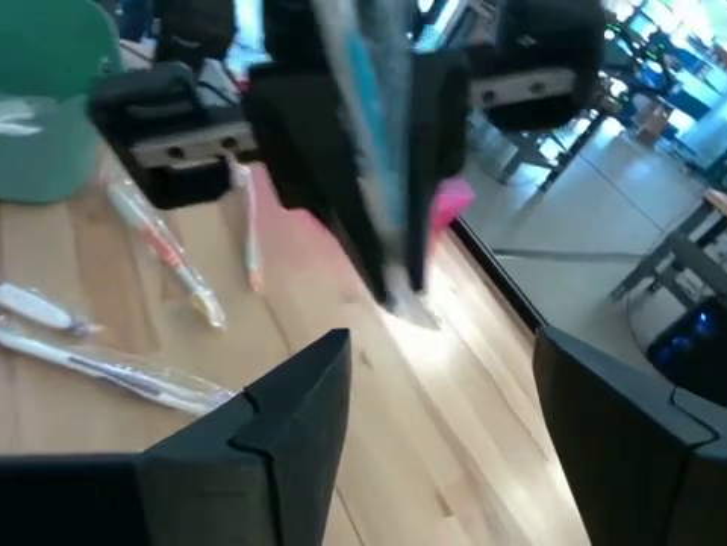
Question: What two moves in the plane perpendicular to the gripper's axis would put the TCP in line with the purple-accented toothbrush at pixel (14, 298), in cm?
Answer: It's 28.0 cm to the left and 8.0 cm down in the gripper's frame.

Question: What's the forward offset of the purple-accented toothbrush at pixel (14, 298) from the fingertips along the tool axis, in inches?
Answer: Roughly 8.2 in ahead of the tips.

